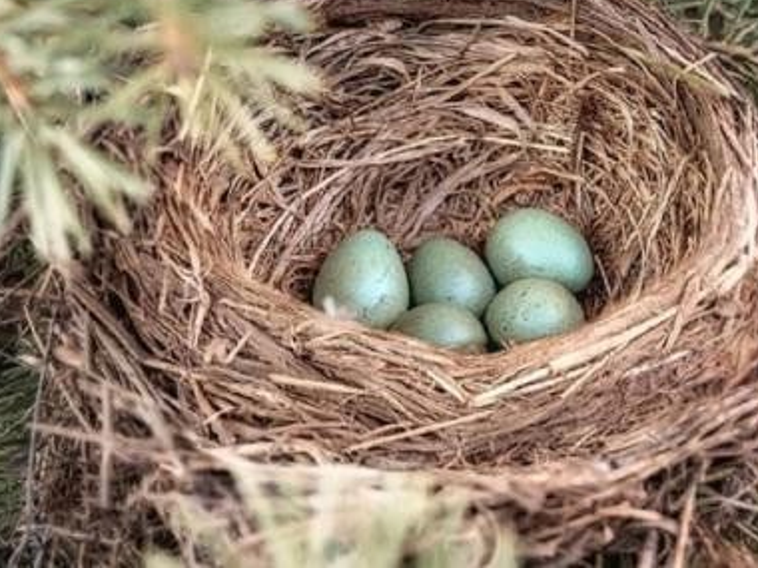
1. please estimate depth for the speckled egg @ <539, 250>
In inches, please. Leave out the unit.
21.5
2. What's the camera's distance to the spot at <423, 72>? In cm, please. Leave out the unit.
53.8
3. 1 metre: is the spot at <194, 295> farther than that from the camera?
no
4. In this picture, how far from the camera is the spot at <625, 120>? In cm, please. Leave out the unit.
53.0
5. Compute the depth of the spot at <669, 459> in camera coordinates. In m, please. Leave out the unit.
0.400
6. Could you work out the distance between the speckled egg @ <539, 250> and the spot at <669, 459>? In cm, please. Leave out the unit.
15.1
